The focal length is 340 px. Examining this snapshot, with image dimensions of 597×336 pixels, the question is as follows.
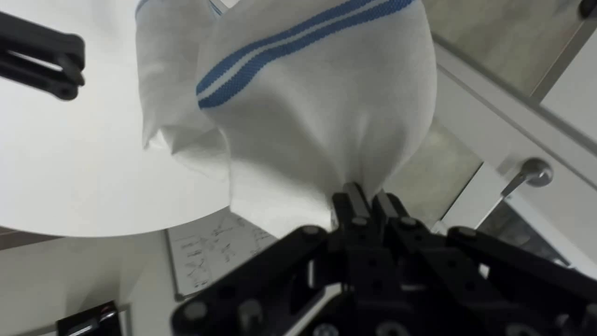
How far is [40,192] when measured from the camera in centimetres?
69.5

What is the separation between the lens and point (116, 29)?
1.809 feet

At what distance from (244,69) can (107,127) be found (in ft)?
1.943

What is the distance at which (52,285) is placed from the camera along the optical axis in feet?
4.648

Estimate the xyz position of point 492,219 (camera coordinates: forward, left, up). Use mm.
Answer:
(2787, -1566, -408)

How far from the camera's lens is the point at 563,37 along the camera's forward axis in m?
2.077

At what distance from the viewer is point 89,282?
1.457m

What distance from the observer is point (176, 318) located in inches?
3.25

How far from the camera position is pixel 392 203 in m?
0.147

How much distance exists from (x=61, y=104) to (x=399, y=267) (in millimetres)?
669

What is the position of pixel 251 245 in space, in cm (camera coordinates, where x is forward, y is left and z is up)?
(163.9, 23.1, -36.3)

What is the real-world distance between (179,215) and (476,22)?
1.696 meters

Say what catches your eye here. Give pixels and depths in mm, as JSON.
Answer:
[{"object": "blue-striped white towel", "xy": [321, 112], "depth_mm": 170}]

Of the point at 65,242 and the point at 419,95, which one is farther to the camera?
the point at 65,242

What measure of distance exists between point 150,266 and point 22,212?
36.11 inches

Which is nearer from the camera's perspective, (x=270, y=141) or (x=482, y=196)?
(x=270, y=141)

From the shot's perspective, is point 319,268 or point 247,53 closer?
point 319,268

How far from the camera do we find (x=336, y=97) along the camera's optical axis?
169 millimetres
